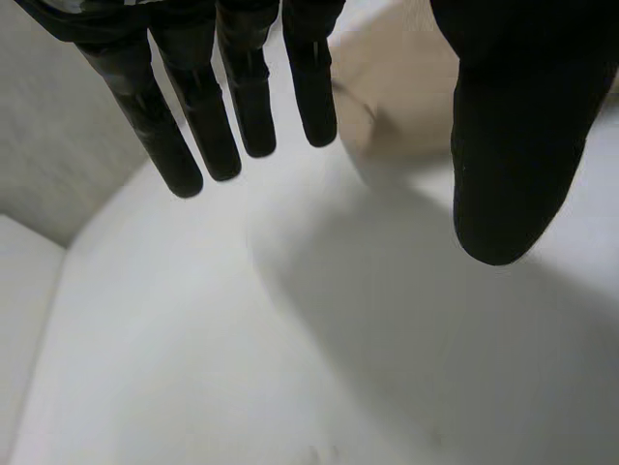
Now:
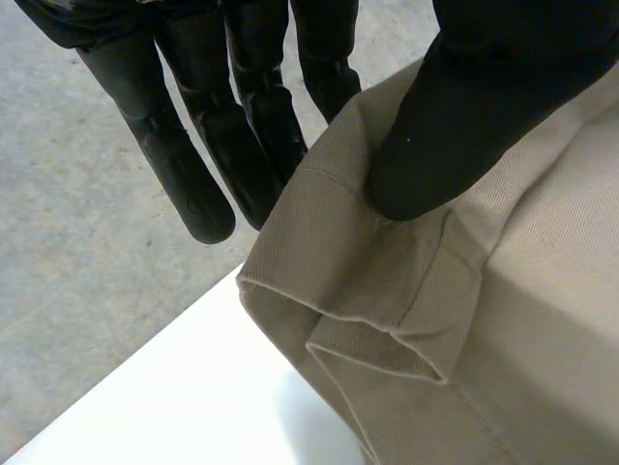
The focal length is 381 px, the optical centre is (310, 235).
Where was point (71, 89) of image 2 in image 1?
out of view
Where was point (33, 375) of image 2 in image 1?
[97, 156]
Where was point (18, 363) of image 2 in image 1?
[84, 147]
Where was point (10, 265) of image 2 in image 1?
[55, 61]
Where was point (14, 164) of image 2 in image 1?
out of view
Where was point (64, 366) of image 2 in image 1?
[118, 150]
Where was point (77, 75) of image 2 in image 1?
out of view
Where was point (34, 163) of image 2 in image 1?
out of view
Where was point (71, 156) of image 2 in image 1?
out of view
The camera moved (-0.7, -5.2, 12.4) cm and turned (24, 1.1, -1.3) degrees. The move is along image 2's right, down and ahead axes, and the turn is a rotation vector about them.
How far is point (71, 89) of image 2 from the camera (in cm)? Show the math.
Same point in image 1: out of view, so can't triangulate
Depth ~ 44.1 cm
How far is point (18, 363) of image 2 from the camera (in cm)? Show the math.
Same point in image 1: (84, 147)
Lens distortion: small
Without the rotation = (84, 147) rotated by (-24, -1.1, 1.3) degrees = (77, 304)
Parallax in x = 77 - 18 = 59 px
Pixels from centre = 77 - 310 = -233 px
Depth = (focal length * move right - pixels from centre * move ahead) / parallax = (381 * (-0.7) - (-233) * 12.4) / 59 = (-266.7 - (-2889.2)) / 59 = 2622.5 / 59 = 44.4 cm
